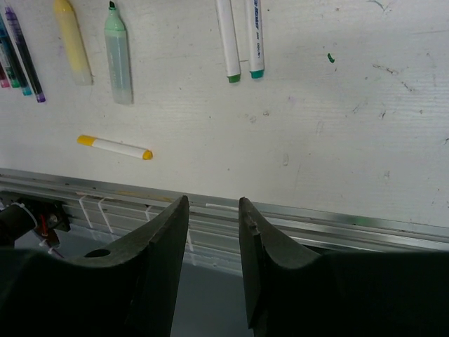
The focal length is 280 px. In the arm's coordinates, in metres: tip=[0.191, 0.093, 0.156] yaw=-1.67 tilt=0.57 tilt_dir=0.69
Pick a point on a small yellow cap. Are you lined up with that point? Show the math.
Small yellow cap: at (147, 156)
Going straight down, the gripper lands at: (281, 124)
Gap right in the image ≈ -0.164 m
Gap up in the image ≈ -0.064 m
Image right, in the arm's axes = (cos(yaw), sin(yaw)) = (cos(-1.67), sin(-1.67)) = (-0.099, -0.995)
Image up, in the arm's axes = (-sin(yaw), cos(yaw)) = (0.995, -0.099)
Move = gap right * image right + gap up * image up = -0.164 * (-0.099, -0.995) + (-0.064) * (0.995, -0.099) = (-0.047, 0.170) m
Target = tip + move = (0.191, 0.093) + (-0.047, 0.170) = (0.144, 0.263) m
Distance to move = sqrt((-0.047)^2 + 0.170^2) = 0.176 m
Lined up (within 0.02 m)? 0.176 >= 0.02, so no
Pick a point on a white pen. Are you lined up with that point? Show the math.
White pen: at (226, 27)
Going straight down, the gripper lands at: (281, 124)
Gap right in the image ≈ -0.055 m
Gap up in the image ≈ 0.083 m
Image right, in the arm's axes = (cos(yaw), sin(yaw)) = (cos(-1.67), sin(-1.67)) = (-0.099, -0.995)
Image up, in the arm's axes = (-sin(yaw), cos(yaw)) = (0.995, -0.099)
Move = gap right * image right + gap up * image up = -0.055 * (-0.099, -0.995) + 0.083 * (0.995, -0.099) = (0.088, 0.047) m
Target = tip + move = (0.191, 0.093) + (0.088, 0.047) = (0.279, 0.140) m
Distance to move = sqrt(0.088^2 + 0.047^2) = 0.100 m
Lined up (within 0.02 m)? 0.100 >= 0.02, so no
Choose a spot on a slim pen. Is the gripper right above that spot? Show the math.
Slim pen: at (11, 17)
Going straight down, the gripper lands at: (281, 124)
Gap right in the image ≈ -0.343 m
Gap up in the image ≈ 0.090 m
Image right, in the arm's axes = (cos(yaw), sin(yaw)) = (cos(-1.67), sin(-1.67)) = (-0.099, -0.995)
Image up, in the arm's axes = (-sin(yaw), cos(yaw)) = (0.995, -0.099)
Move = gap right * image right + gap up * image up = -0.343 * (-0.099, -0.995) + 0.090 * (0.995, -0.099) = (0.124, 0.332) m
Target = tip + move = (0.191, 0.093) + (0.124, 0.332) = (0.315, 0.425) m
Distance to move = sqrt(0.124^2 + 0.332^2) = 0.354 m
Lined up (within 0.02 m)? 0.354 >= 0.02, so no
